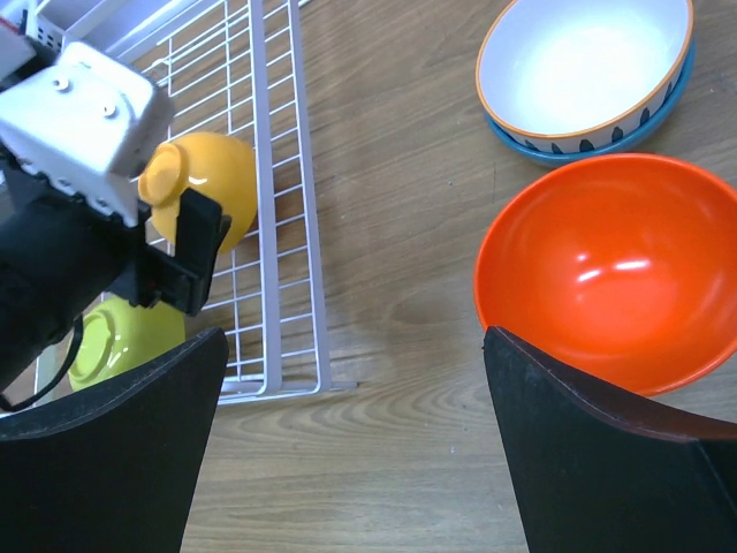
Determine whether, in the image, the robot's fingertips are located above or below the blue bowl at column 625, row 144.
In the image, the robot's fingertips are below the blue bowl at column 625, row 144.
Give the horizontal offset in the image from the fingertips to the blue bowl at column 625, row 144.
To line the gripper up with the blue bowl at column 625, row 144, it needs to move 15.0cm right.
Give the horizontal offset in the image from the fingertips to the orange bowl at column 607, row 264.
To line the gripper up with the orange bowl at column 607, row 264, it needs to move 13.3cm right.
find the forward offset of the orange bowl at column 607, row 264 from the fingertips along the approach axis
The approach depth from the fingertips to the orange bowl at column 607, row 264 is about 7.9cm.
